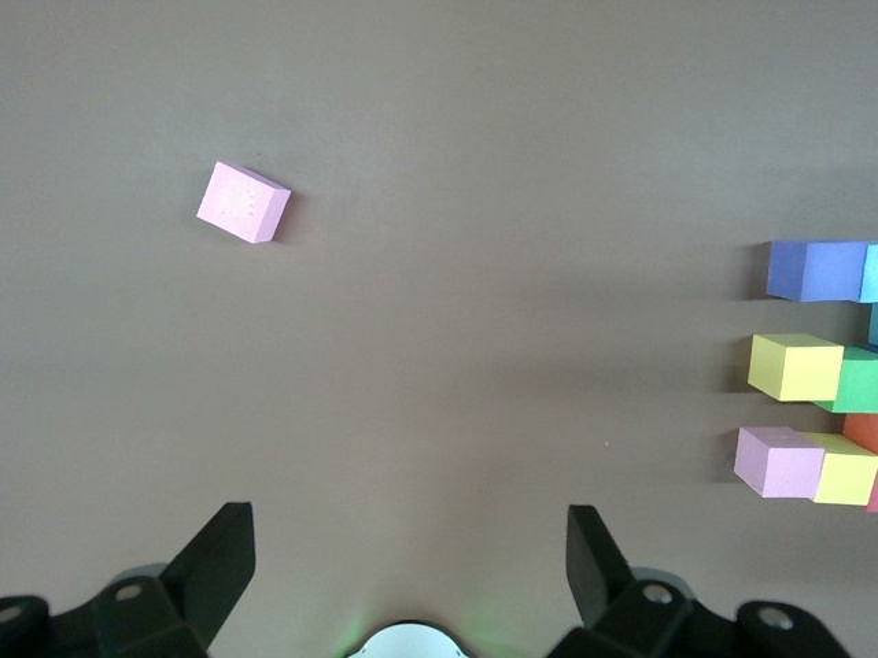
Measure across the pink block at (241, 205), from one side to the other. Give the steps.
Real size ~ 6.3 cm
Edges: (230, 231), (256, 174)
Size in pixels = sqrt((256 - 230)**2 + (231 - 174)**2) = 63 px
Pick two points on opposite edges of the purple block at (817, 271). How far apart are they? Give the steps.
Real size ~ 6.0 cm
Edges: (817, 241), (817, 300)
Size in pixels = 300 - 241 = 59 px
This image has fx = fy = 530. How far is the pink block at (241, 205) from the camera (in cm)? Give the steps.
Distance = focal length * real size / size in pixels = 530 * 6.3 / 63 = 53.0 cm
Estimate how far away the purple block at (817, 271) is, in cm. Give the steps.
Distance = focal length * real size / size in pixels = 530 * 6.0 / 59 = 53.9 cm
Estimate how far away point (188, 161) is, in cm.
57.8
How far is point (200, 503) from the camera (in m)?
0.67
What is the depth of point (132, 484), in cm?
66.6
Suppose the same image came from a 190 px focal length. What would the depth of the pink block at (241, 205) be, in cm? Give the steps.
Distance = focal length * real size / size in pixels = 190 * 6.3 / 63 = 19.0 cm
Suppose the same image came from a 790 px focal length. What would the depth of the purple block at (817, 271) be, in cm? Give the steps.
Distance = focal length * real size / size in pixels = 790 * 6.0 / 59 = 80.3 cm
